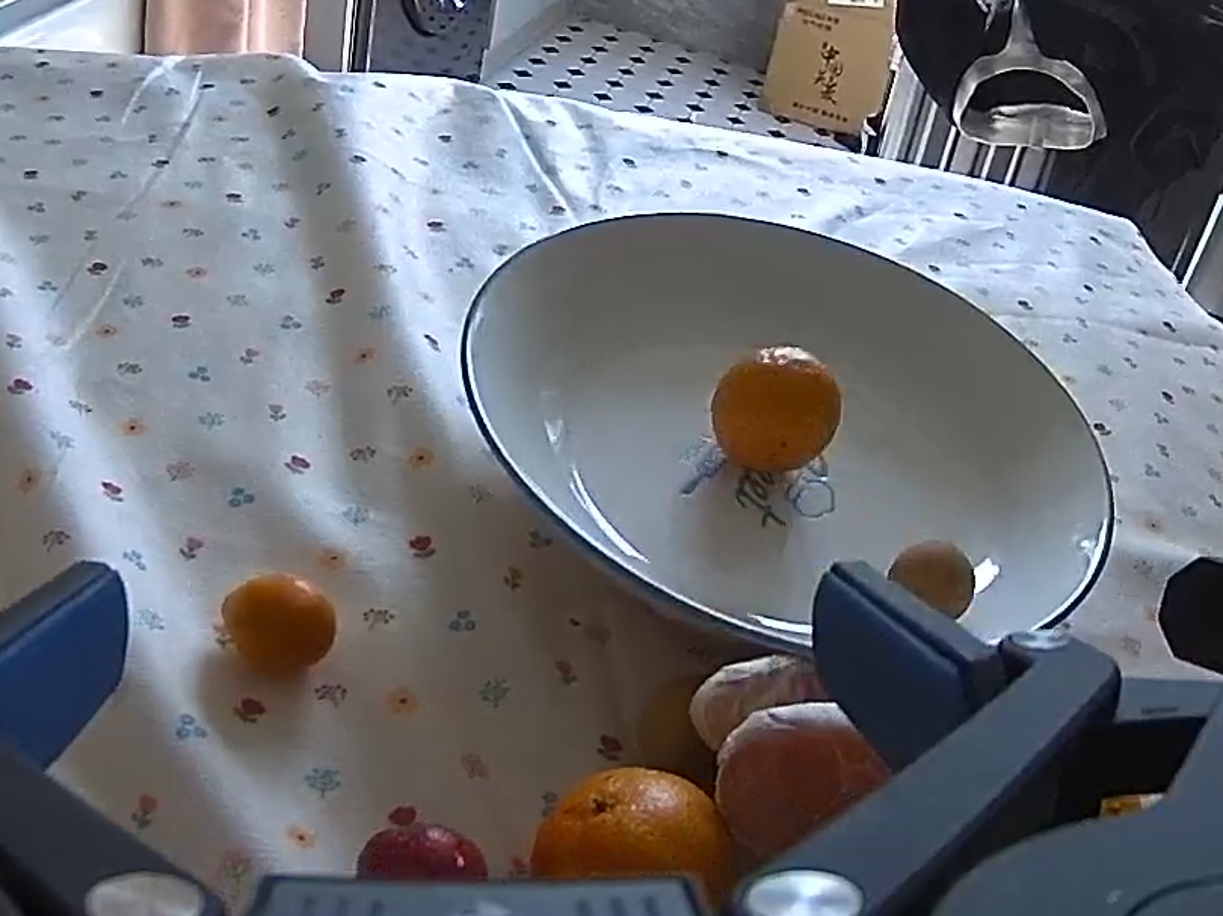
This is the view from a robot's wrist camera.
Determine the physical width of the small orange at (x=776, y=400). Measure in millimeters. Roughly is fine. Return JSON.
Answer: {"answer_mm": 40}
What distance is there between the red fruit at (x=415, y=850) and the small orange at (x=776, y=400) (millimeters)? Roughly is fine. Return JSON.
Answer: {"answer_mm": 173}
